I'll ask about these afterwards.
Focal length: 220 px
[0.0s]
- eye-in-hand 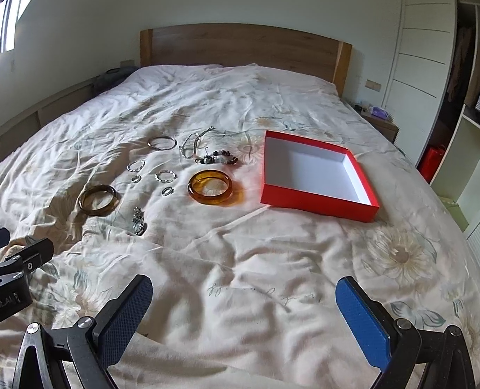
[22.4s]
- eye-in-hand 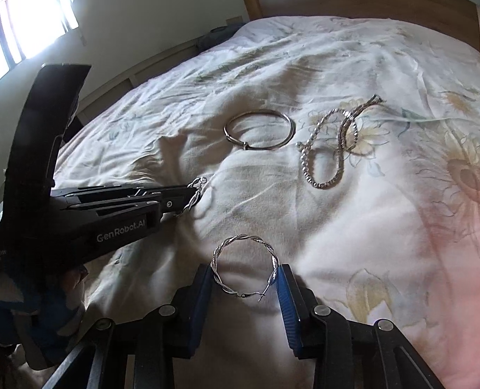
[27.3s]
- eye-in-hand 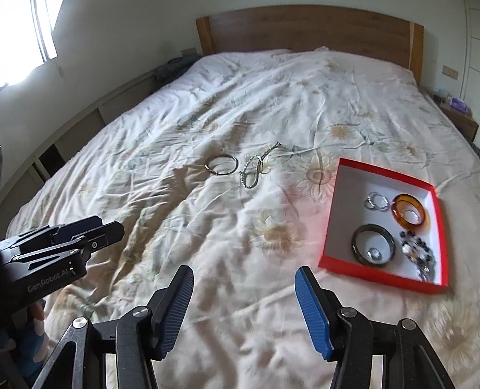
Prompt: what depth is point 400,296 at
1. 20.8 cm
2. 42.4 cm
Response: 1. 20.8 cm

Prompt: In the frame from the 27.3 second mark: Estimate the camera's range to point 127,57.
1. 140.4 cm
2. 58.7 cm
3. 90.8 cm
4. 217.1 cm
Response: 1. 140.4 cm

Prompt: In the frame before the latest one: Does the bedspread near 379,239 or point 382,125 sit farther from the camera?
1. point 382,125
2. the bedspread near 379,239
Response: 1. point 382,125

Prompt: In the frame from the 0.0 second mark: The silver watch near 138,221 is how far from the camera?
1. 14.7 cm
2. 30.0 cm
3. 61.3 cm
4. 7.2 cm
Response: 2. 30.0 cm

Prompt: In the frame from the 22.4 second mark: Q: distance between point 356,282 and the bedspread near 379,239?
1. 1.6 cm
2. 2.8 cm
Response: 2. 2.8 cm

